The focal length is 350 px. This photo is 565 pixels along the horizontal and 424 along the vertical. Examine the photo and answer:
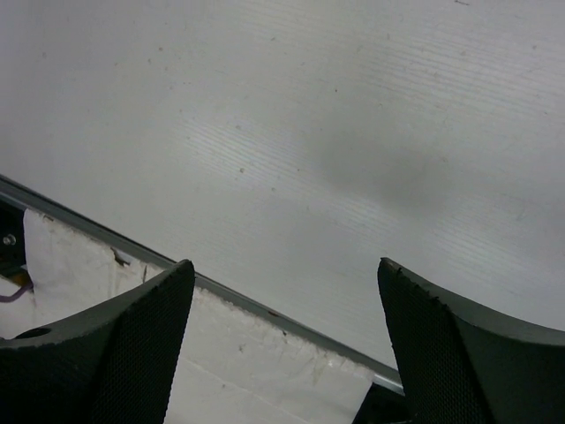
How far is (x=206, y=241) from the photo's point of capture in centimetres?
32.8

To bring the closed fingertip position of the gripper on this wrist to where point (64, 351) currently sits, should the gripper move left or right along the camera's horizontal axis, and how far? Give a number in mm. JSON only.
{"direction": "left", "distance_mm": 41}

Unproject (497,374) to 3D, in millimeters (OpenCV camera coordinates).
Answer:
(40, 31, 67)

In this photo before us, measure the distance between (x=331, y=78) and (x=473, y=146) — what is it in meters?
0.110

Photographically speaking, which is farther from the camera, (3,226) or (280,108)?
(3,226)

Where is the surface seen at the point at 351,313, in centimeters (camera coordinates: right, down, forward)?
(5.4, 8.2, 29.9)

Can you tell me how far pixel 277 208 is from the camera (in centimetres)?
29.5

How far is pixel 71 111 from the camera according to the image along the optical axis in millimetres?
339

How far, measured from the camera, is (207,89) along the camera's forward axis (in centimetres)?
28.6

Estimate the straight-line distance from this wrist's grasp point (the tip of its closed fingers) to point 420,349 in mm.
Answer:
64

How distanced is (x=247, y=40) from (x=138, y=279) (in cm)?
25.5

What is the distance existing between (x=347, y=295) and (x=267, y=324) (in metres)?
0.083

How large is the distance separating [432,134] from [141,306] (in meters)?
0.218

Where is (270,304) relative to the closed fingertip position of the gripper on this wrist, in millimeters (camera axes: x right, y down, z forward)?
(-16, 63, 175)

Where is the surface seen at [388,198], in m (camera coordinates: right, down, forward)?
(0.075, -0.015, 0.263)

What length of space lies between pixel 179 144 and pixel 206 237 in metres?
0.088

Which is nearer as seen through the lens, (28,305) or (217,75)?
(217,75)

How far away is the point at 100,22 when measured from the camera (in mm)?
302

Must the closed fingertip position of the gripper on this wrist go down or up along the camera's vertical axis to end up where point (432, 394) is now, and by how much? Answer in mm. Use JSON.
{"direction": "down", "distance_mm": 32}

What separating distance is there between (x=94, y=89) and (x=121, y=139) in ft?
0.168

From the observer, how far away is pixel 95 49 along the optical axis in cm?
31.1

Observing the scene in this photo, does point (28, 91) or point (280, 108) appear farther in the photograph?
point (28, 91)

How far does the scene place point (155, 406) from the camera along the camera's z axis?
0.108 m

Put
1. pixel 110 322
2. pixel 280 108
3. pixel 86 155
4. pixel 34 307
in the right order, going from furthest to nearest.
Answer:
1. pixel 34 307
2. pixel 86 155
3. pixel 280 108
4. pixel 110 322

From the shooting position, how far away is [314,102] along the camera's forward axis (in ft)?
0.857

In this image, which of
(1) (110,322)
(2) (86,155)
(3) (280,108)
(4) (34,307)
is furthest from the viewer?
(4) (34,307)

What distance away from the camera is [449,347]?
8.7cm
